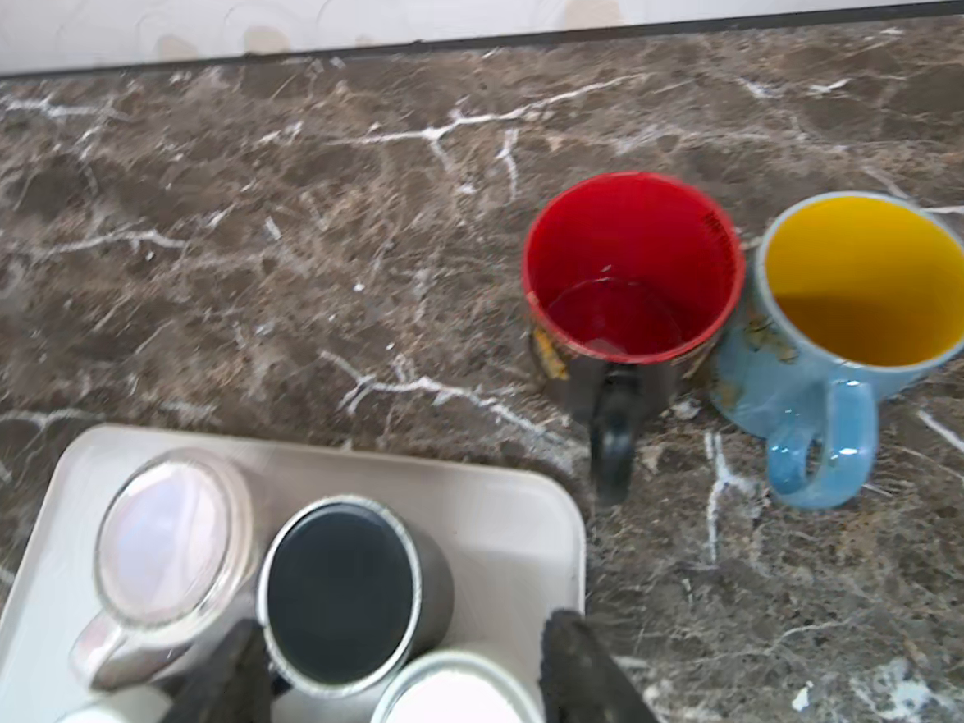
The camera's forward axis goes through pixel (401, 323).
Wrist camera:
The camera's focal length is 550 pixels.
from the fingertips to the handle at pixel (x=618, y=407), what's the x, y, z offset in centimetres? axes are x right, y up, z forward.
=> (9.9, 1.6, 16.3)
